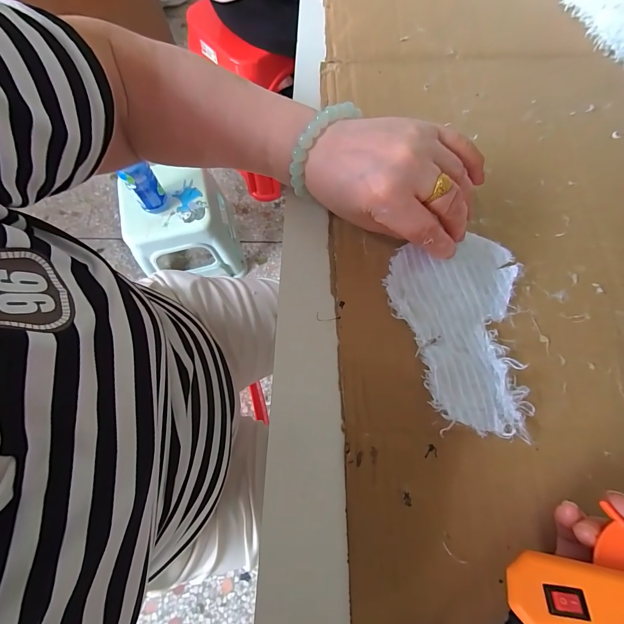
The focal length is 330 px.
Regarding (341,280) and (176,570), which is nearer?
(341,280)

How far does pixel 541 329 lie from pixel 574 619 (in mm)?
162

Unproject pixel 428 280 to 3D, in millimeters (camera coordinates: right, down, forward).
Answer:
(88, -23, 247)

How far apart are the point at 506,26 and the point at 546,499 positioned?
443 mm

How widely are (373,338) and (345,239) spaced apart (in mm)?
84

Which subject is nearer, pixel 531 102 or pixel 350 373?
pixel 350 373

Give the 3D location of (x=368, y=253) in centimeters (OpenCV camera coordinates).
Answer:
(4.4, -4.6, 25.6)

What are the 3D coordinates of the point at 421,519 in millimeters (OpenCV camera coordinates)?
(67, 128, 202)

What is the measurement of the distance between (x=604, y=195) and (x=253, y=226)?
1.026 metres

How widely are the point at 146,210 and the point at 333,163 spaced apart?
2.602 ft

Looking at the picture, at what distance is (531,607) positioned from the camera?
0.507 ft

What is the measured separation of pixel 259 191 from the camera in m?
1.202

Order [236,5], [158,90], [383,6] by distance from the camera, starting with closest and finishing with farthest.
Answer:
[158,90] → [383,6] → [236,5]

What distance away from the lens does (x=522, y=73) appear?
31.6 centimetres

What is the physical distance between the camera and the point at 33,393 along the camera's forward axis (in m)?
0.156

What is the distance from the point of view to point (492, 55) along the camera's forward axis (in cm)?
33.1

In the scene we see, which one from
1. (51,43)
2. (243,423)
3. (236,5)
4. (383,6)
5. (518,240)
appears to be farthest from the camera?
(236,5)

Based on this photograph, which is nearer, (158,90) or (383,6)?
(158,90)

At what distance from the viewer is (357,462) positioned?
0.699 feet

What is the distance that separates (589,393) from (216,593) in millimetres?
993

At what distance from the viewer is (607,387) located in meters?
0.226

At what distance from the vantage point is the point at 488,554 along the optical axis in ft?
0.643

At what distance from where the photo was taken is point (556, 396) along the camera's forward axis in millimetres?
224
